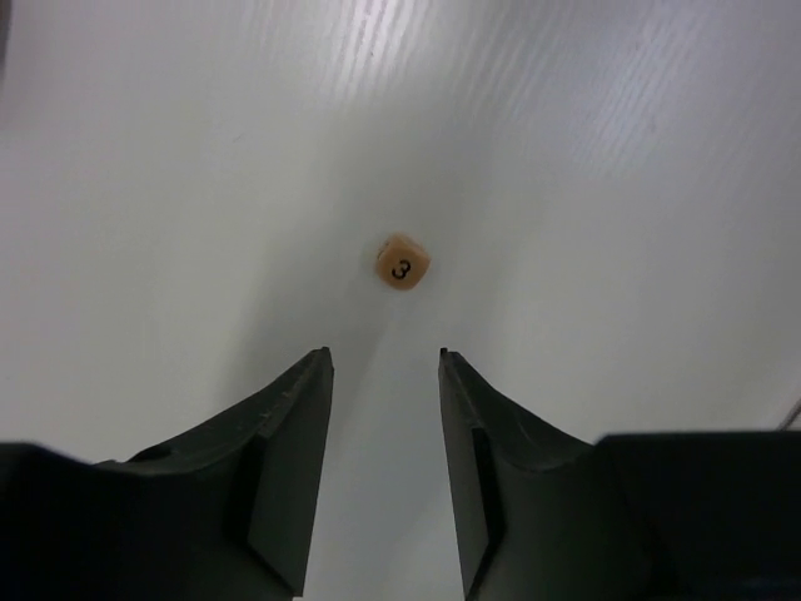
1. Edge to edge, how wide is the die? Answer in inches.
about 0.7 in
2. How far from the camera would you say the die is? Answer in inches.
about 6.7 in
